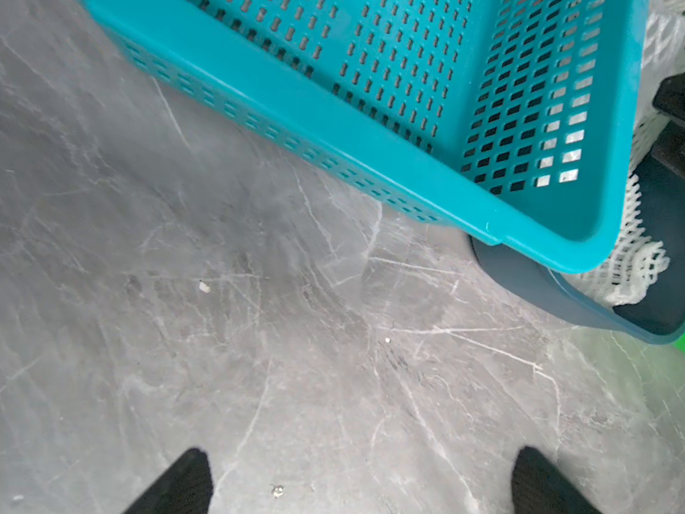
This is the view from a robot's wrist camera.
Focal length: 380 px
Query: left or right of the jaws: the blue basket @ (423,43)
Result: right
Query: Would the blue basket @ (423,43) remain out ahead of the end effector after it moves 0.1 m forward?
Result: yes
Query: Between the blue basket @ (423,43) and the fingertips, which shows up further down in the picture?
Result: the fingertips
